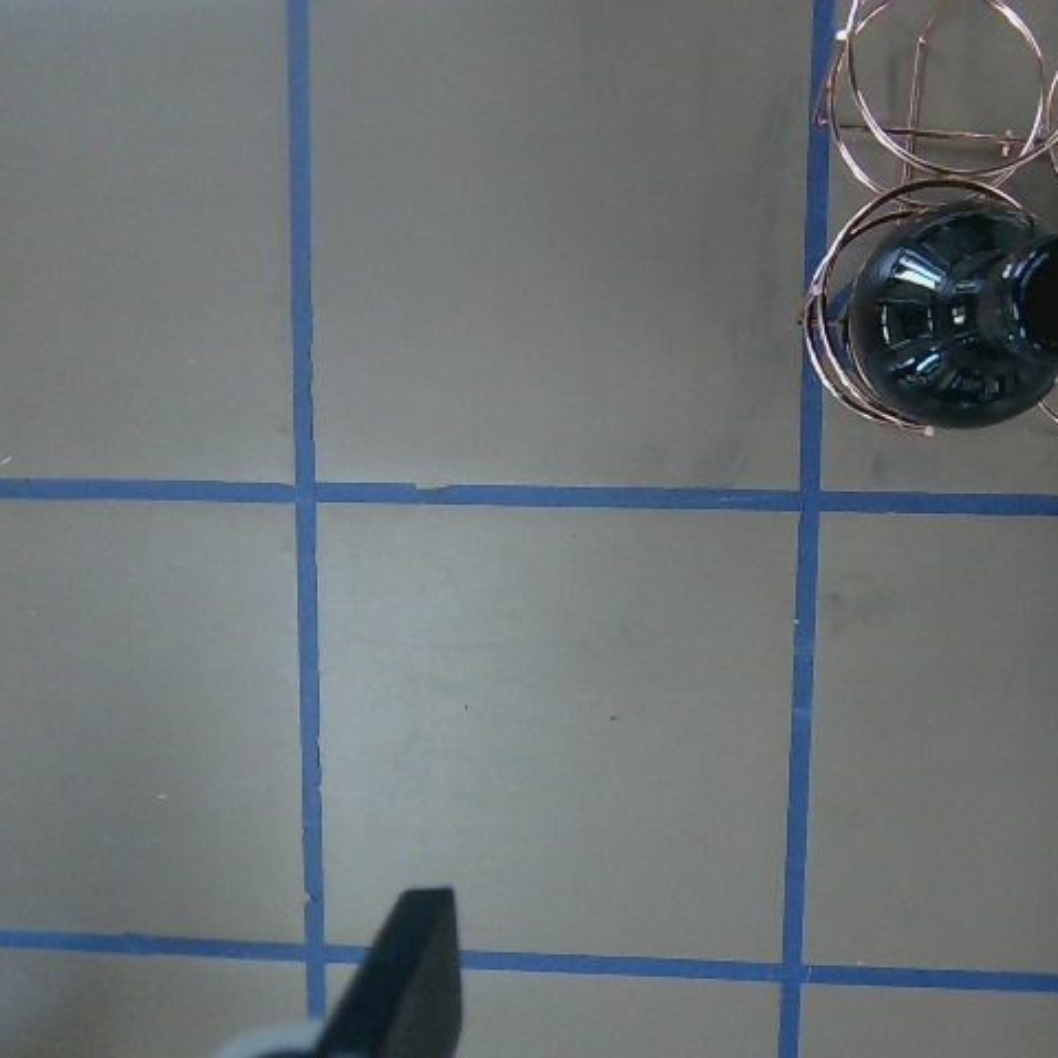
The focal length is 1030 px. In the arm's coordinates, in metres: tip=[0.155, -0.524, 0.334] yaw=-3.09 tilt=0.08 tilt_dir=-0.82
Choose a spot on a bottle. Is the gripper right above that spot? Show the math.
Bottle: at (973, 307)
Spot straight below the gripper: (747, 610)
Error right in the picture ≈ 0.061 m
Error up in the picture ≈ 0.109 m
Picture right, in the arm's axes = (cos(yaw), sin(yaw)) = (cos(-3.09), sin(-3.09)) = (-0.999, -0.052)
Picture up, in the arm's axes = (-sin(yaw), cos(yaw)) = (0.052, -0.999)
Move = error right × picture right + error up × picture up = 0.061 × (-0.999, -0.052) + 0.109 × (0.052, -0.999) = (-0.055, -0.112) m
New position = tip + move = (0.155, -0.524) + (-0.055, -0.112) = (0.100, -0.636) m
Length of the move = √((-0.055)² + (-0.112)²) = 0.125 m
Lined up (within 0.02 m)? 0.125 ≥ 0.02, so no
